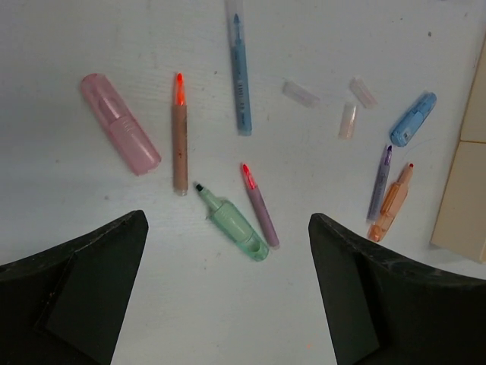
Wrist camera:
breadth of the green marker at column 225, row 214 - 25 mm
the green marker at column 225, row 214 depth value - 292 mm
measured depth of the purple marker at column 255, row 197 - 308 mm
